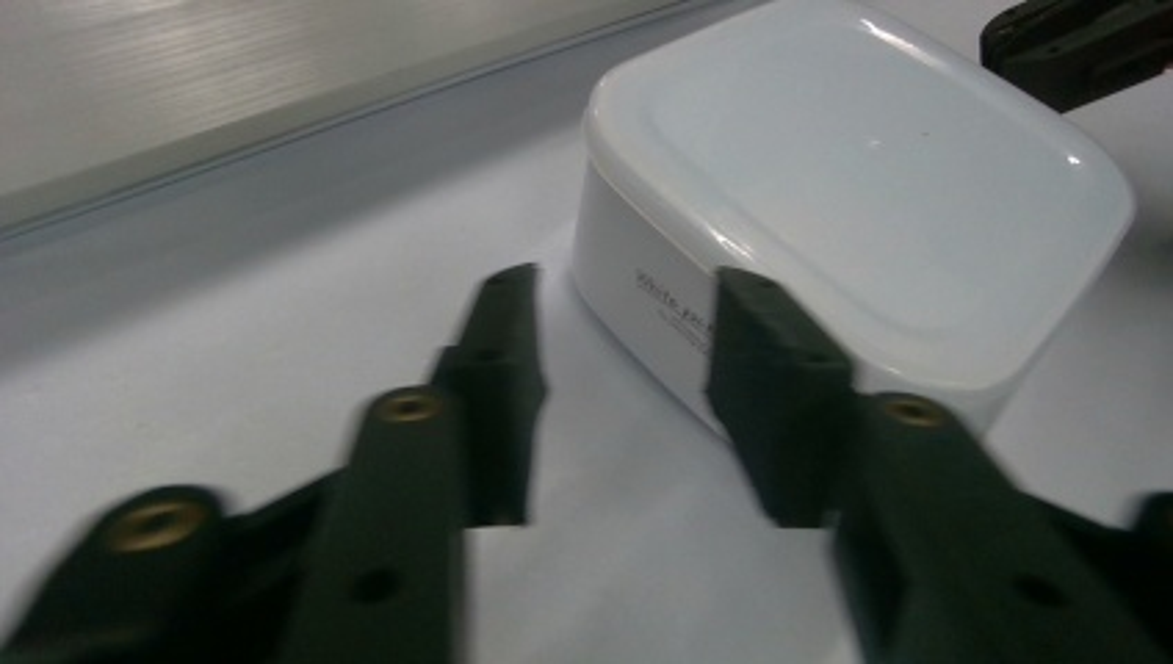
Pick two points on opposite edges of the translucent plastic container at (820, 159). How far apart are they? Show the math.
Physical span ≈ 10.8 cm
Opposite edges: (594, 90), (1030, 359)
Span in the image = √((1030 − 594)² + (359 − 90)²) = 512 px
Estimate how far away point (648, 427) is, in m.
0.17
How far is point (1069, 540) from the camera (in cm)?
6.6
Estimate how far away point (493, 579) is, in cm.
13.8
